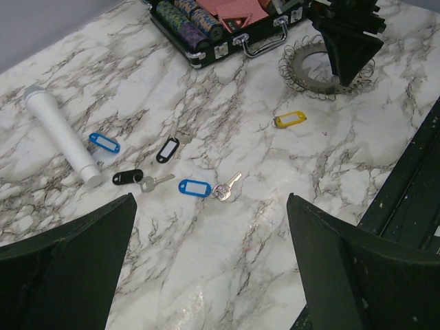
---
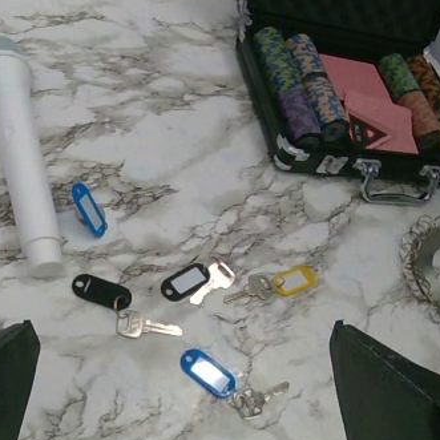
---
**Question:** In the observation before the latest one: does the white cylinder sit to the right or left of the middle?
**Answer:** Left.

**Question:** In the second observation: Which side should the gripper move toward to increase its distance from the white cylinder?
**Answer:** Right.

